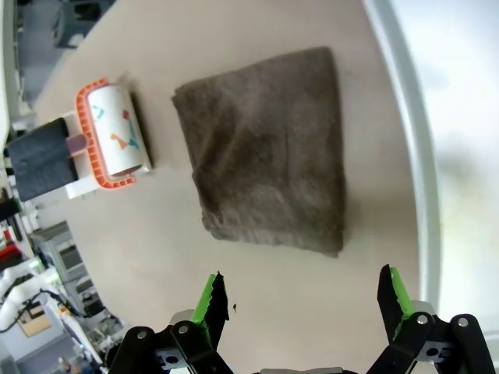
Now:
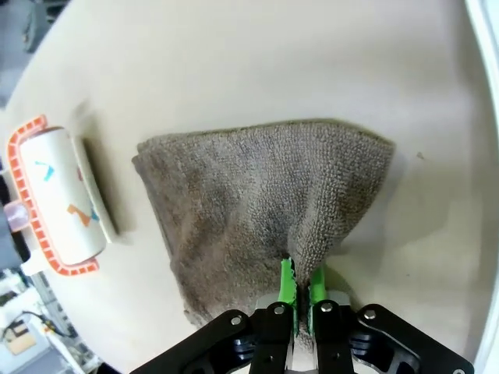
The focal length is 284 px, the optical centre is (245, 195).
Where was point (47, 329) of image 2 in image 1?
[63, 309]
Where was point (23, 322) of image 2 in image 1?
[40, 304]
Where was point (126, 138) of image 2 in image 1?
[165, 87]
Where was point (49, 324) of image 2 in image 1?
[66, 304]
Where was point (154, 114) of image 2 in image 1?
[187, 68]
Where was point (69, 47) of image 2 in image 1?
[121, 27]
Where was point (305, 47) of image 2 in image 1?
[277, 20]
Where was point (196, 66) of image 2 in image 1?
[215, 36]
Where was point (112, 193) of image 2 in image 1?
[150, 132]
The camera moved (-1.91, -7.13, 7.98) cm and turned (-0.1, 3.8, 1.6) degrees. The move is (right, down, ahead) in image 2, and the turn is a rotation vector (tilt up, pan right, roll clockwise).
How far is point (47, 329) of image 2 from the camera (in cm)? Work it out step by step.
In image 1: (63, 309)
Lens distortion: too large to triangulate
Depth ~ 155.2 cm
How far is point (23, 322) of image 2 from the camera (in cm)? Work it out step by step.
In image 1: (40, 304)
Lens distortion: too large to triangulate
Depth ~ 181.8 cm
